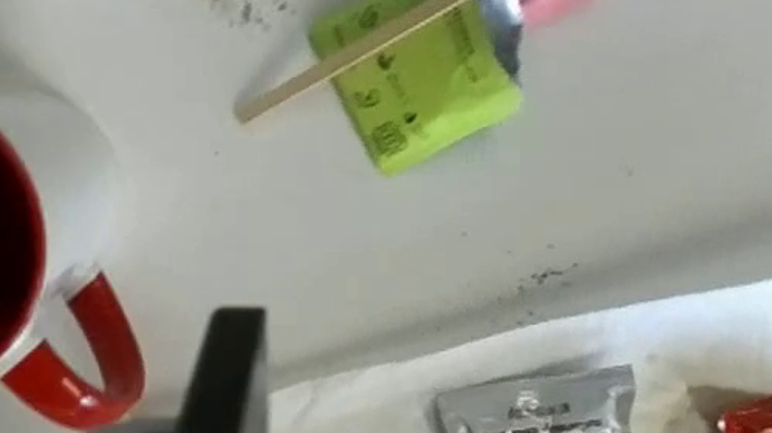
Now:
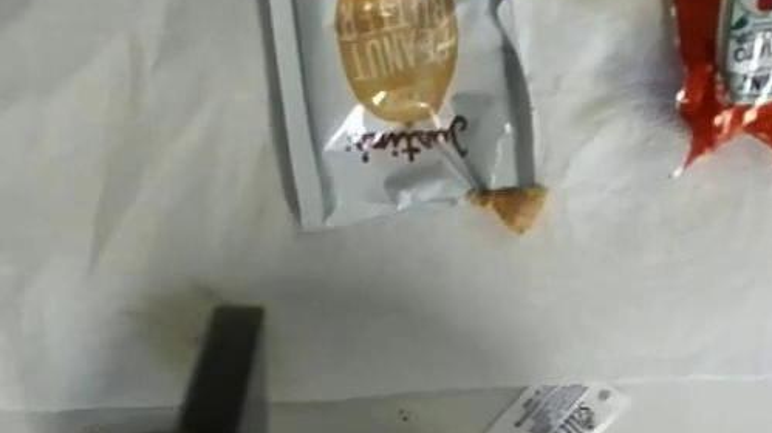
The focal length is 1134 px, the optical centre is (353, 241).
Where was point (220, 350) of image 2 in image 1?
on the gripper
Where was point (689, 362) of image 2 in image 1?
out of view
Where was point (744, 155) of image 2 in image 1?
out of view
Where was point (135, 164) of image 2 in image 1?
out of view
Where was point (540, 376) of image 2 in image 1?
out of view
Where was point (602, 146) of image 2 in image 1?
out of view
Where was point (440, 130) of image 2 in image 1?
out of view
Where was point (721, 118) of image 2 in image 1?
out of view
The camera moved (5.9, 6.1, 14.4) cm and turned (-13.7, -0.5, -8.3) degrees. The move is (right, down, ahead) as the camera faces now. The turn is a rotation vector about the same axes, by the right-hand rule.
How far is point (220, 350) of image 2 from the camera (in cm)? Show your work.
Same point in image 1: it moves with the camera, so can't triangulate
Depth: about 14.5 cm
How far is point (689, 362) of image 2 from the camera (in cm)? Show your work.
Same point in image 1: out of view, so can't triangulate
Depth: about 31.5 cm
